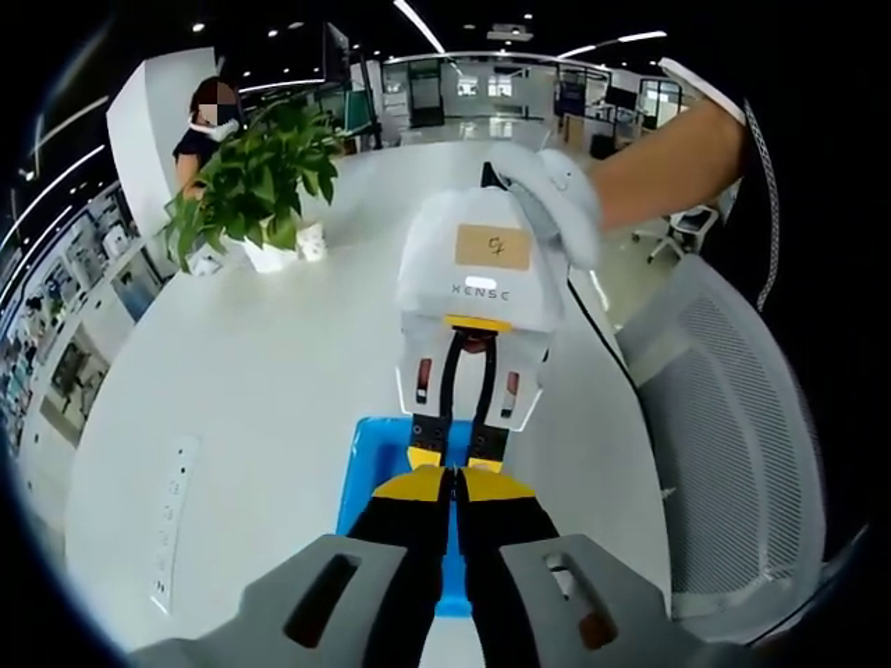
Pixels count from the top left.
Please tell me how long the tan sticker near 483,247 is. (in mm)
24
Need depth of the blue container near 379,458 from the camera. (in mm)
269
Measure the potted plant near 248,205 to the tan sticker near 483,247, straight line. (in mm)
520
